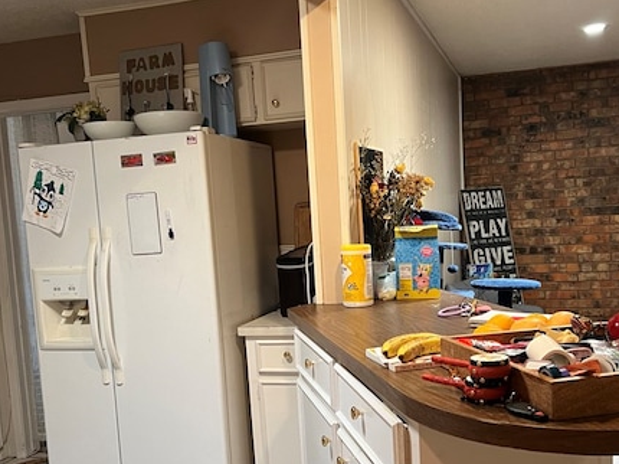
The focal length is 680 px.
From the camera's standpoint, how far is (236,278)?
2944 millimetres

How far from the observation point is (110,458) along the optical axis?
9.68ft

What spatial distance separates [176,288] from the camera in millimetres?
2808

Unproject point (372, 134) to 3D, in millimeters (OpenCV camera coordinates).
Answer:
(258, -396, 2813)

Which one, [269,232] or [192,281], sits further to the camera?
[269,232]

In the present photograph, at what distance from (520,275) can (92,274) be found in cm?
393

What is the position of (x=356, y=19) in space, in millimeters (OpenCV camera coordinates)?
(180, -803, 2637)

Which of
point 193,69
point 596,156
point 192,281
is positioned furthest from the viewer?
point 596,156

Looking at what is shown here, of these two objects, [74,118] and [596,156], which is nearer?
[74,118]

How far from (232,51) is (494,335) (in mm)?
2311

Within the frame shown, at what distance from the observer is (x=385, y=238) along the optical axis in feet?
8.43

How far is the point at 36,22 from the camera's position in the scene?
3584 mm

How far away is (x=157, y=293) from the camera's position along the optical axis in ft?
9.31

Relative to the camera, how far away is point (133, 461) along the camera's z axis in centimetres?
291

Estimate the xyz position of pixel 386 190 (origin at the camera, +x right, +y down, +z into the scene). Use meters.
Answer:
(0.29, -0.15, 2.54)

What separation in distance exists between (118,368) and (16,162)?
1.85m

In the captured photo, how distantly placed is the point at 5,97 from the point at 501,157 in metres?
3.78

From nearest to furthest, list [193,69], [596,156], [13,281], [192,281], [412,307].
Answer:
[412,307]
[192,281]
[193,69]
[13,281]
[596,156]

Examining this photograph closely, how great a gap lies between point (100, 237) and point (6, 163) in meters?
1.48

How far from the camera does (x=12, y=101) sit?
3.90 meters

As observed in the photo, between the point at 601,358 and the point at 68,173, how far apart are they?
2.43m

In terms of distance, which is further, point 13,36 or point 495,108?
point 495,108

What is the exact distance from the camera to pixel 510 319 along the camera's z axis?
1.49 metres
